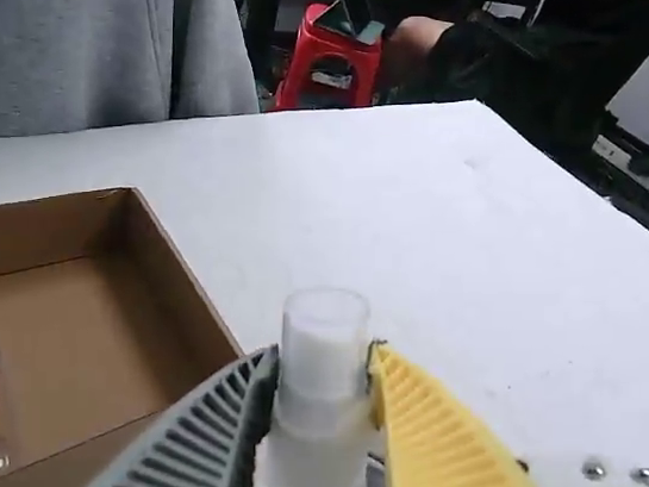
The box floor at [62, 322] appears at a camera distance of 312 millimetres.
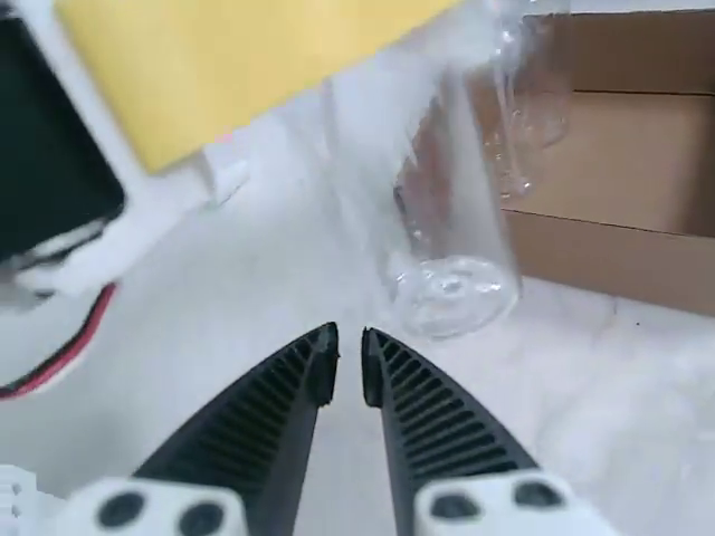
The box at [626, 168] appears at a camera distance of 276 millimetres.
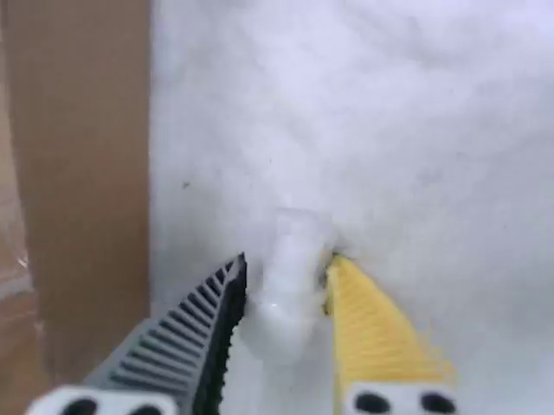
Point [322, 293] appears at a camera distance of 118 millimetres.
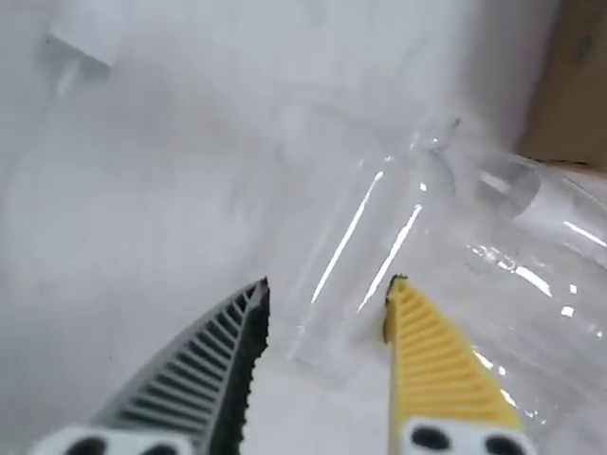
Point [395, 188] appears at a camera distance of 185 millimetres.
